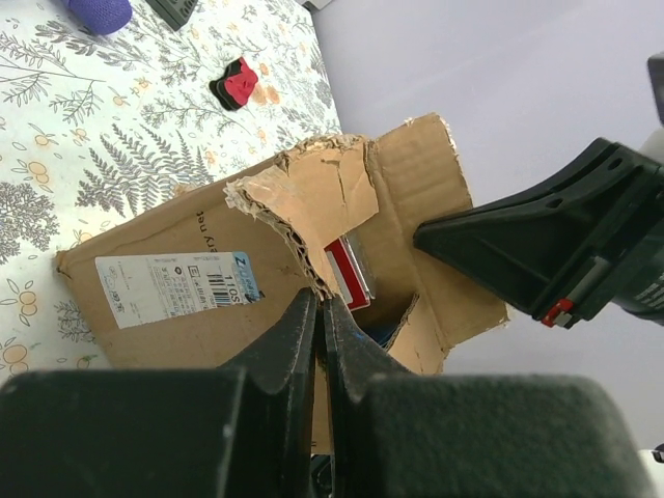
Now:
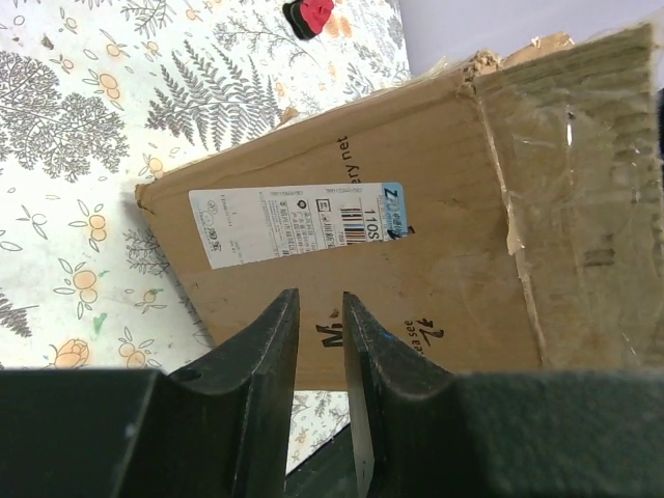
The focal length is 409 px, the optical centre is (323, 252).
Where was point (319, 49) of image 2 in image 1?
[247, 117]
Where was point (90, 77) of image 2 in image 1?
[19, 166]
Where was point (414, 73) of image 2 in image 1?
[345, 128]
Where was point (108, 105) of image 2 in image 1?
[37, 189]
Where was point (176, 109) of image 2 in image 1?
[106, 186]
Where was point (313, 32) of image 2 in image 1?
[239, 104]
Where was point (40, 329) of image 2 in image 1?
out of view
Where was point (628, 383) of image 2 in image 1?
on the gripper
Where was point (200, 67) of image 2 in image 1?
[129, 146]
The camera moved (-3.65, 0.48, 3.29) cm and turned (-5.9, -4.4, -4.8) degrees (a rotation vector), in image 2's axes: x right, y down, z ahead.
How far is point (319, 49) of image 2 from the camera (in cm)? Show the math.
Match in image 1: (247, 117)
Lens distortion: small
Without the rotation = (247, 117) rotated by (5.9, 4.4, 4.8) degrees = (290, 65)
Shift in x = 290 - 319 = -29 px
Pixels from centre = 290 - 323 = -33 px
Depth = (focal length * move right - pixels from centre * move ahead) / shift = (409 * (-3.65) - (-33) * 3.29) / (-29) = (-1492.85 - (-108.57)) / (-29) = -1384.28 / (-29) = 47.7 cm
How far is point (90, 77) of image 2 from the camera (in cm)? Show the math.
Match in image 1: (19, 166)
Lens distortion: small
Without the rotation = (19, 166) rotated by (5.9, 4.4, 4.8) degrees = (67, 103)
Shift in y = 103 - 77 = 26 px
Pixels from centre = 103 - 252 = -149 px
Depth = (focal length * move down - pixels from centre * move ahead) / shift = (409 * 0.48 - (-149) * 3.29) / 26 = (196.32 - (-490.21)) / 26 = 686.53 / 26 = 26.4 cm
